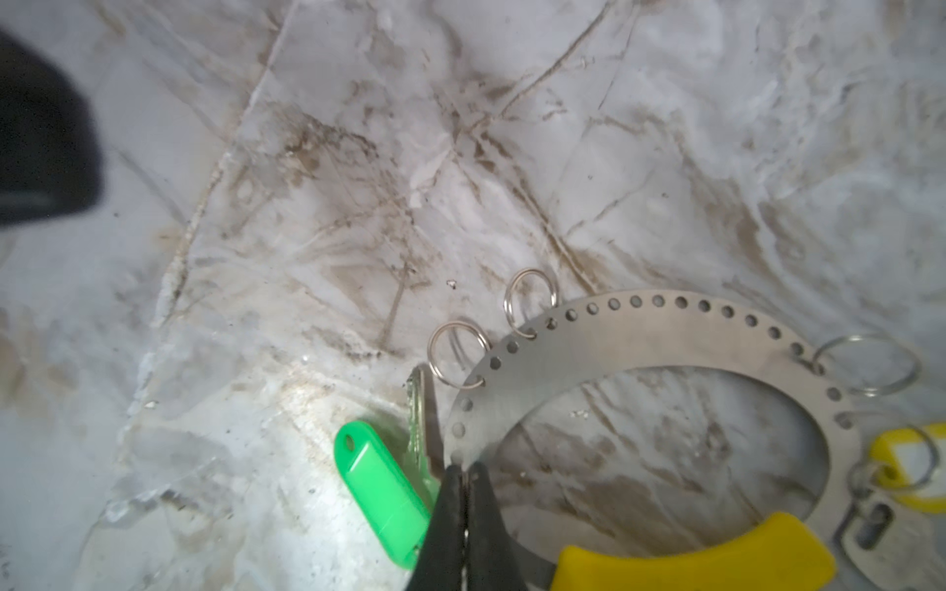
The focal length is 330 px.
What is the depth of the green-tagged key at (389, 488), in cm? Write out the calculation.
Actual span ≈ 1.8 cm
Edges: (360, 508), (406, 478)
Span in pixels = √((406 − 360)² + (508 − 478)²) = 55 px
Distance = focal length × actual span ÷ span in pixels = 330 × 1.8 ÷ 55 = 10.8 cm
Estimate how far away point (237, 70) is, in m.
0.158
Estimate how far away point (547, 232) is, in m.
0.131
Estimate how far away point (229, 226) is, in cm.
14.3
